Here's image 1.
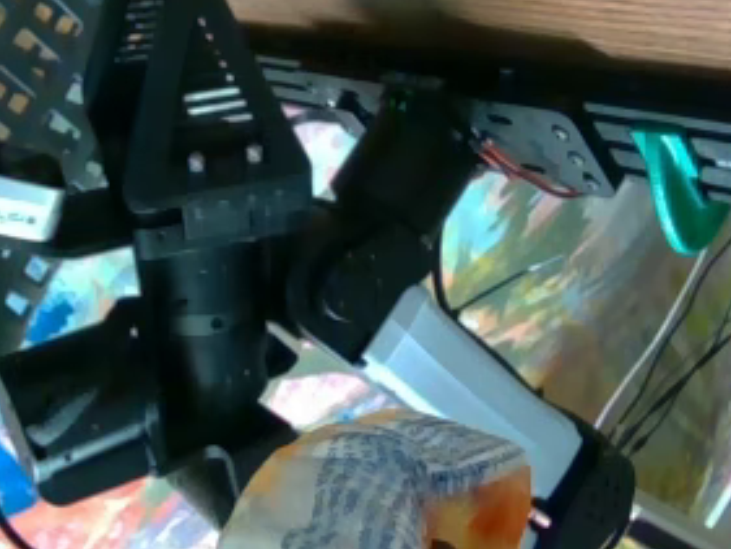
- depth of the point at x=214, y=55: 31 cm.
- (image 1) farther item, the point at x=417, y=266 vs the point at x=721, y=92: The point at x=417, y=266.
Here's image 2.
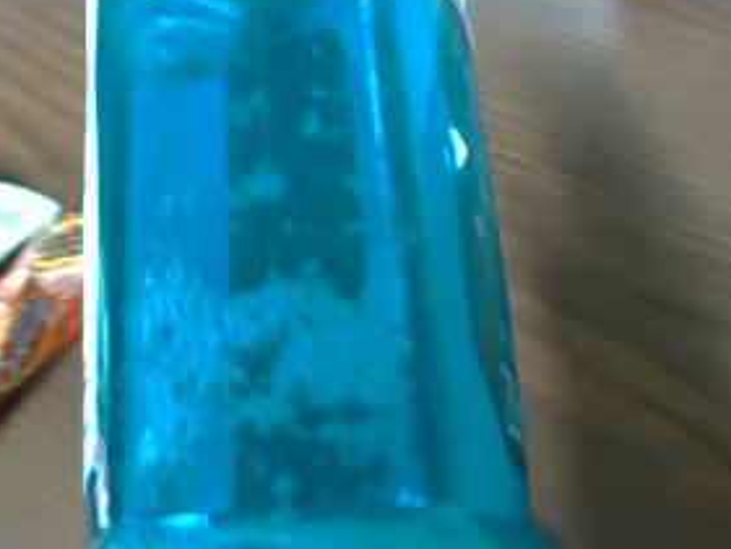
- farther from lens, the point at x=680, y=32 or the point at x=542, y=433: The point at x=680, y=32.
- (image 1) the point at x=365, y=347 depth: 42 cm.
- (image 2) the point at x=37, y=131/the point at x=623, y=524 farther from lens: The point at x=37, y=131.
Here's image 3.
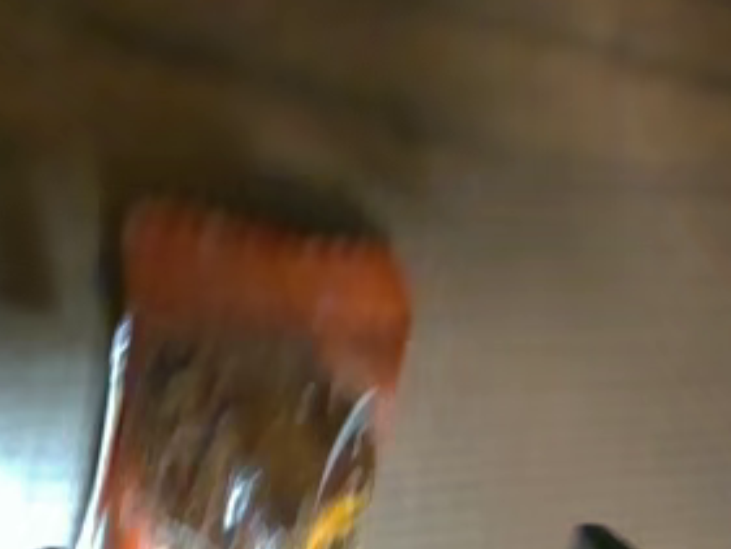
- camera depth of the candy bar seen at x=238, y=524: 13 cm.
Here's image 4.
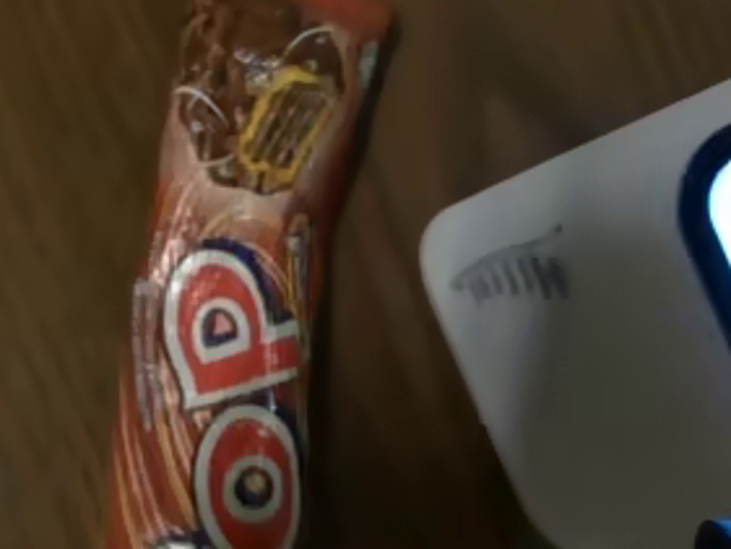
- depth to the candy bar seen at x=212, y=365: 17 cm.
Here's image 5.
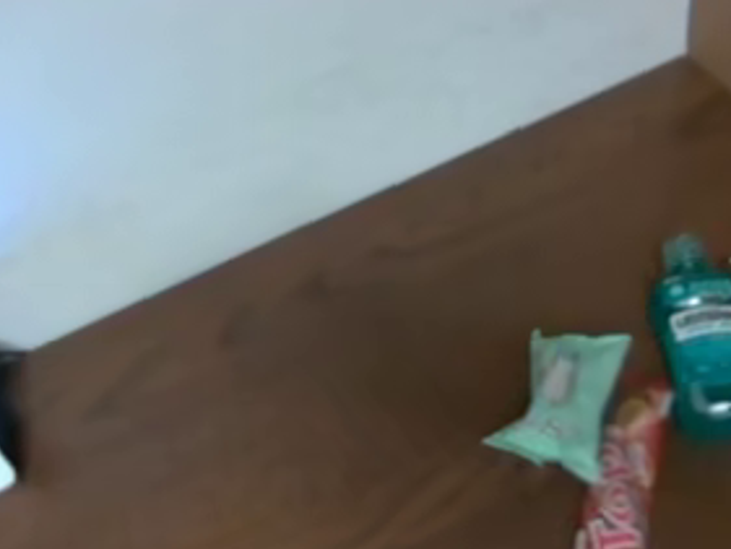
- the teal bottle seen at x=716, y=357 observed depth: 64 cm.
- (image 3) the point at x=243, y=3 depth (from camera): 13 cm.
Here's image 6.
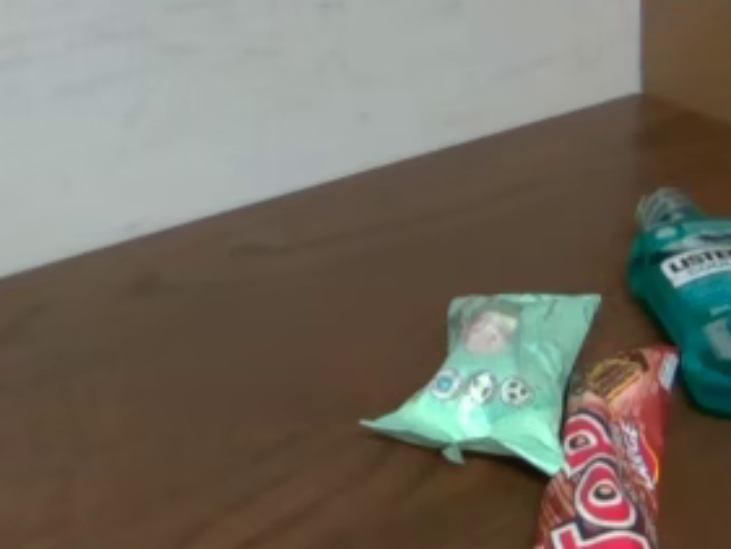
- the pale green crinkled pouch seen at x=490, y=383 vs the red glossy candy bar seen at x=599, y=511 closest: The red glossy candy bar.
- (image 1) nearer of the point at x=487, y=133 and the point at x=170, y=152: The point at x=170, y=152.
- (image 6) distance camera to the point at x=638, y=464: 34 cm.
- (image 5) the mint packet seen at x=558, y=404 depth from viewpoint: 64 cm.
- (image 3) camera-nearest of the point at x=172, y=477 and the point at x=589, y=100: The point at x=172, y=477.
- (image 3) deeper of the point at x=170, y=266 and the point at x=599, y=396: The point at x=599, y=396.
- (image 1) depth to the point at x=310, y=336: 41 cm.
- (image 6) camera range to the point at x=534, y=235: 54 cm.
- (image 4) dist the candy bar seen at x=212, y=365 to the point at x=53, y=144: 6 cm.
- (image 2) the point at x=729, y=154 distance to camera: 32 cm.
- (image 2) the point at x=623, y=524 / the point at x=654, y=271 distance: 9 cm.
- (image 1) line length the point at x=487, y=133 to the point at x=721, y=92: 12 cm.
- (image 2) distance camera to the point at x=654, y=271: 29 cm.
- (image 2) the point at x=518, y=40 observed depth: 36 cm.
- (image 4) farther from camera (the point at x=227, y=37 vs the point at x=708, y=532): The point at x=227, y=37.
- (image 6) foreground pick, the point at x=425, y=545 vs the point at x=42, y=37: The point at x=425, y=545.
